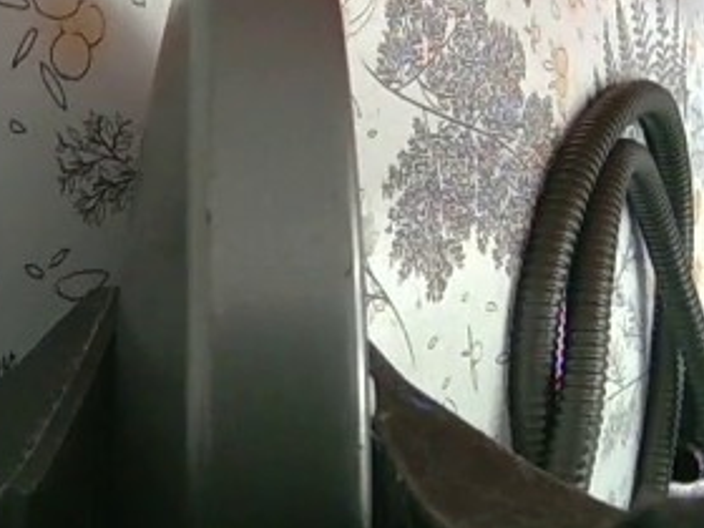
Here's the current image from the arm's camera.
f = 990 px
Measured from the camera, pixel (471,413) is 0.29 m away.
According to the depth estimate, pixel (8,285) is 0.14 m from the camera.
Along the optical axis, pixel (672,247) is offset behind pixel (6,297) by 0.27 m.
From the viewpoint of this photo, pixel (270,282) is 0.08 m away.
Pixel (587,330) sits 0.31 m from the camera.
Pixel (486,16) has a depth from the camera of 0.28 m.
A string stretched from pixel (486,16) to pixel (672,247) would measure 0.17 m.
